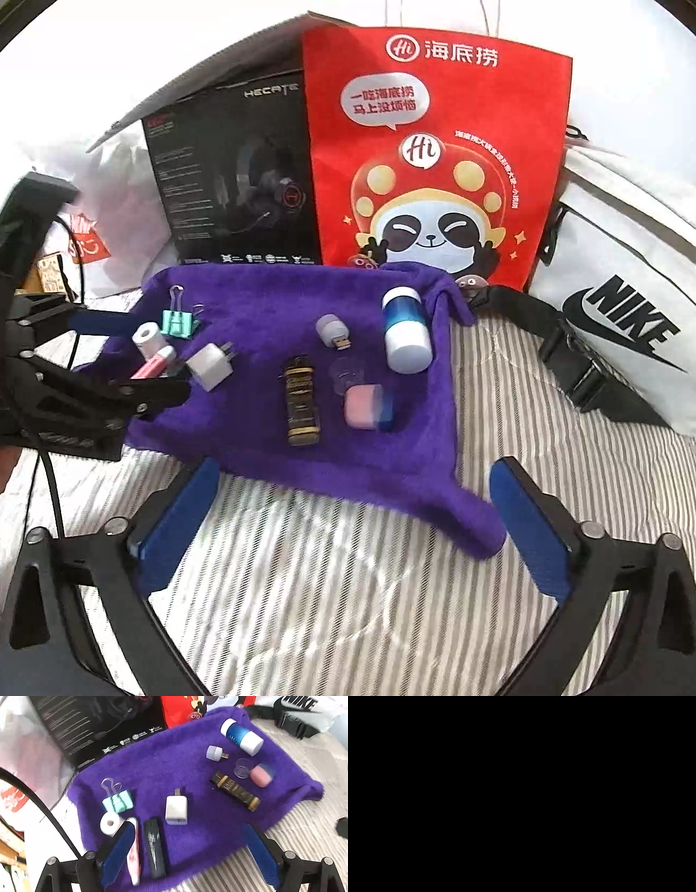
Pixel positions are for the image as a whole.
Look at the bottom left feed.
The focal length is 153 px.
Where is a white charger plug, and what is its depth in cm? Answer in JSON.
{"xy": [176, 810], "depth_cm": 18.0}
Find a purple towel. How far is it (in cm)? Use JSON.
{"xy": [167, 763], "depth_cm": 25.0}
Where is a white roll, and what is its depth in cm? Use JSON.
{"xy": [110, 824], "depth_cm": 17.2}
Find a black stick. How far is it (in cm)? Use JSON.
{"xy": [155, 847], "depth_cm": 17.0}
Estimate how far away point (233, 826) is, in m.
0.191
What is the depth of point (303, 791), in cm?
17.8
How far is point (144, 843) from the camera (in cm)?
18.4
